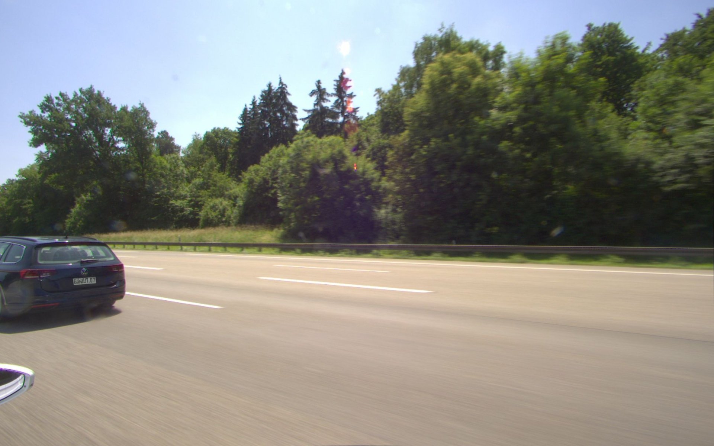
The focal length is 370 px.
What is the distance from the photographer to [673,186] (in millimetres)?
19232

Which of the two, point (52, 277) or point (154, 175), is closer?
point (52, 277)

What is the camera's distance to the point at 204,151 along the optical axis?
257 ft

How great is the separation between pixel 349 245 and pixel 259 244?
7898 mm

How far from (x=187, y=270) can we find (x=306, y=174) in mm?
15450

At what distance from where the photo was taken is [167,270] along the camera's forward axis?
14696 millimetres

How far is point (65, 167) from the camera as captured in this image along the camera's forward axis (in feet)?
194

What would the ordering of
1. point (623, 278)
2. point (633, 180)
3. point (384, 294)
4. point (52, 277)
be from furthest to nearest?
point (633, 180)
point (623, 278)
point (384, 294)
point (52, 277)

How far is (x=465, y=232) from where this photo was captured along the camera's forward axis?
23.6 metres

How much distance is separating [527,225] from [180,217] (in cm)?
4967

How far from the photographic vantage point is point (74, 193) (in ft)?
241

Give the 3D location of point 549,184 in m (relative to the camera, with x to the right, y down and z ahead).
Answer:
(11.65, -2.65, 22.18)

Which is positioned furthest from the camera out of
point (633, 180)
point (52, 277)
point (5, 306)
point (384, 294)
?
point (633, 180)

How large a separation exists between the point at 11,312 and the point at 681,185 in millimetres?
25042

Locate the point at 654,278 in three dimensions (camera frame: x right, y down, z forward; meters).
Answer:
(9.24, 1.46, 11.34)

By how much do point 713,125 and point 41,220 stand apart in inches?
3860

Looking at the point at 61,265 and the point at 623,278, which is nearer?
the point at 61,265

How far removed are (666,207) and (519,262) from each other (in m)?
8.73

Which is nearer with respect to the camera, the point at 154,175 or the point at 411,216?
the point at 411,216

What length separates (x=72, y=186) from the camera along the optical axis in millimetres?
63005

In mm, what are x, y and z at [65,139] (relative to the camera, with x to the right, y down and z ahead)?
(-43693, -13035, 54600)

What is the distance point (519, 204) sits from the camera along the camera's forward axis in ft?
73.0

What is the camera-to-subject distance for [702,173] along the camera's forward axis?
16626 millimetres
